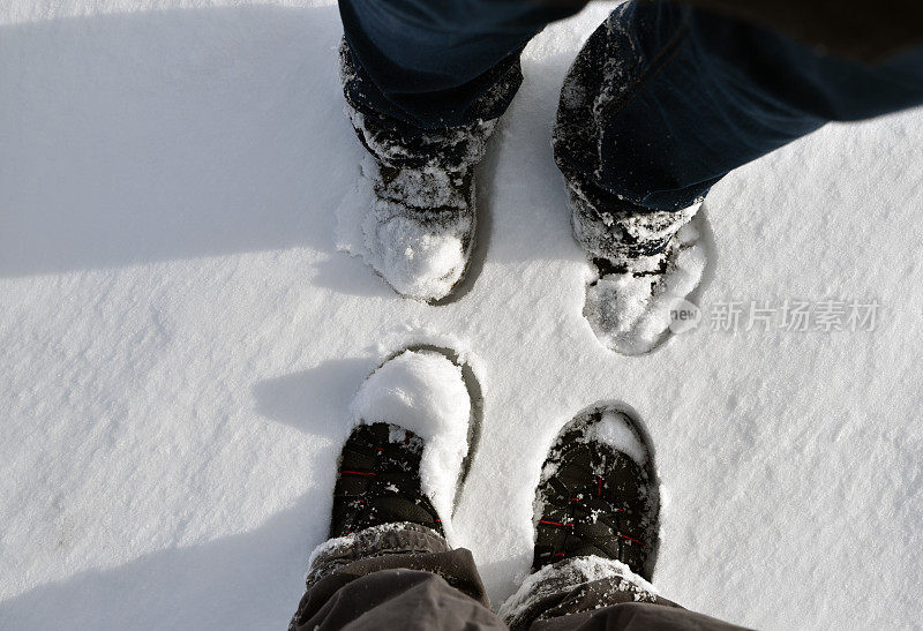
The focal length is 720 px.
Operator: To pick up the snow-covered boot @ column 413, row 198, how wide is it across, in mm?
Robot: 130 millimetres
